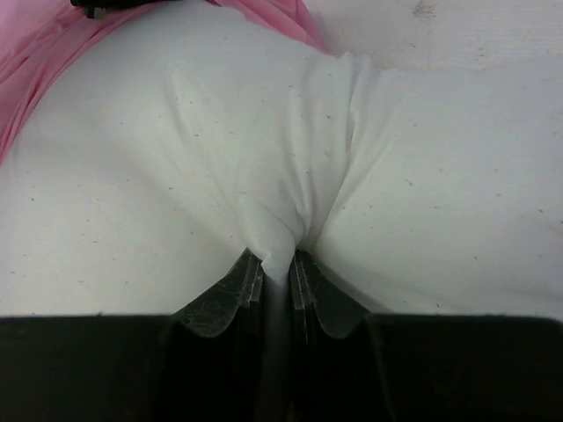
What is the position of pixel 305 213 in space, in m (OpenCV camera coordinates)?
(0.011, 0.001, 0.144)

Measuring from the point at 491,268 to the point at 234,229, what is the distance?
0.109m

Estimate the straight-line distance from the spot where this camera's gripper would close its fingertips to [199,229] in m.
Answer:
0.040

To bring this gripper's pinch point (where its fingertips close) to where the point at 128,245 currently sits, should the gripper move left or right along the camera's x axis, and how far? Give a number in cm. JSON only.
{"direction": "left", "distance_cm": 7.1}

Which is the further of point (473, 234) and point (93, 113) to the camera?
point (93, 113)

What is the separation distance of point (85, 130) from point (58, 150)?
0.065 feet

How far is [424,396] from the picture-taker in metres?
0.028

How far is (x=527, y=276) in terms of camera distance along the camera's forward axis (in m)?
0.138

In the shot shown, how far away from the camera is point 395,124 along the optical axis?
6.38 inches

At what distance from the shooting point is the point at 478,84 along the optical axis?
17.5 centimetres

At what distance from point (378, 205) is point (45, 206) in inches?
7.04

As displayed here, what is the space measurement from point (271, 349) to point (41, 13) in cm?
26.6

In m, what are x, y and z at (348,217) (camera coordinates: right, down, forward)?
(0.029, 0.003, 0.147)

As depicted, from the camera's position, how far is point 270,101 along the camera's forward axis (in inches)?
6.68

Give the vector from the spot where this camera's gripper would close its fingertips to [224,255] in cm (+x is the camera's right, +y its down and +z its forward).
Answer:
(-2.2, 0.2, 0.7)

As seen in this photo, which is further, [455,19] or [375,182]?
[455,19]

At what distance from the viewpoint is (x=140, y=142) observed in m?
0.190

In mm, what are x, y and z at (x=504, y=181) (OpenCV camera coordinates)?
(98, -12, 149)

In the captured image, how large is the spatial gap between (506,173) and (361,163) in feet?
0.206

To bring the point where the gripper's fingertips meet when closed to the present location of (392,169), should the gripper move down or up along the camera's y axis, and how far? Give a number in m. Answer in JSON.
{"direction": "up", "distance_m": 0.037}

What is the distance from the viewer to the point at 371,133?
16.0cm

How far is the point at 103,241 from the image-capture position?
0.574ft

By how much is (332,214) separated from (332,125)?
4.2 cm

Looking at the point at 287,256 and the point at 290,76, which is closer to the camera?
the point at 287,256

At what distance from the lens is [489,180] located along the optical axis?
150 millimetres
